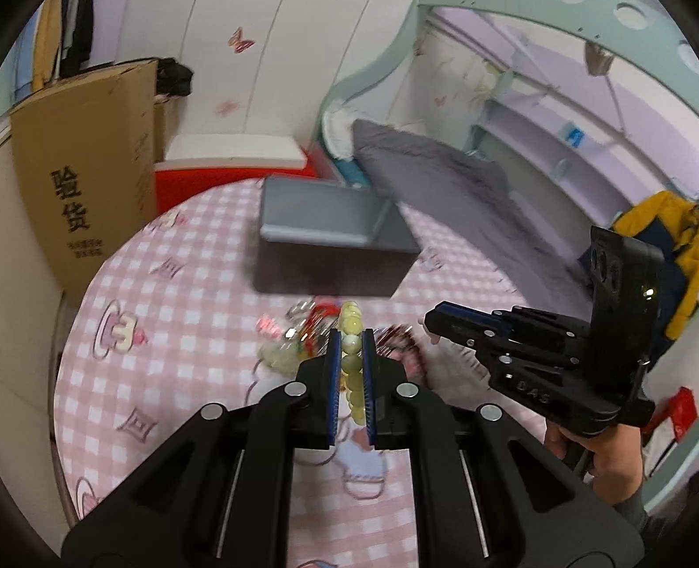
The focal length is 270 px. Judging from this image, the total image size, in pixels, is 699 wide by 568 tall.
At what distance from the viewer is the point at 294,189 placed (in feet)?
0.846

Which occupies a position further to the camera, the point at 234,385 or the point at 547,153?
the point at 547,153

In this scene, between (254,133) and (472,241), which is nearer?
(472,241)

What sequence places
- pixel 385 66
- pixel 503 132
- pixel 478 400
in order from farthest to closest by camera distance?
pixel 503 132, pixel 385 66, pixel 478 400

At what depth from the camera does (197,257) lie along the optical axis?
0.759ft

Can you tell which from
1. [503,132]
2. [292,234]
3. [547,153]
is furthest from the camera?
[503,132]

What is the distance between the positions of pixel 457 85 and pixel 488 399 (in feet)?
5.869

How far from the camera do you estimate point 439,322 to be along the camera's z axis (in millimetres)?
181

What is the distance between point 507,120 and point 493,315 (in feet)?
6.193

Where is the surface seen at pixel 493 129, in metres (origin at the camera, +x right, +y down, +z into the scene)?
(1.000, -1.058, 1.472)

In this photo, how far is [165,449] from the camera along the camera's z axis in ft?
0.158

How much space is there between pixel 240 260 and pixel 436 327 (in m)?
0.185

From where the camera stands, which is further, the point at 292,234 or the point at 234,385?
the point at 292,234

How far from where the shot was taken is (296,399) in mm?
76

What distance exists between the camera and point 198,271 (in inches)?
8.75

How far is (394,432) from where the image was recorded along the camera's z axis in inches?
2.67

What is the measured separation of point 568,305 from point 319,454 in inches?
41.94

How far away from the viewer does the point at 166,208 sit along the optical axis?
928 mm

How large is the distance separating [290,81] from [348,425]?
1.395 meters

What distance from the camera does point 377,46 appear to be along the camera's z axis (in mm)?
984

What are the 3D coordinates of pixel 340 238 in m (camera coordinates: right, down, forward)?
(-0.011, -0.053, 0.315)

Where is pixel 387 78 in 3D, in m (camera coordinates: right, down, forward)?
(0.205, -1.100, 1.148)

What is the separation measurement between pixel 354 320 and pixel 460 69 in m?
1.820
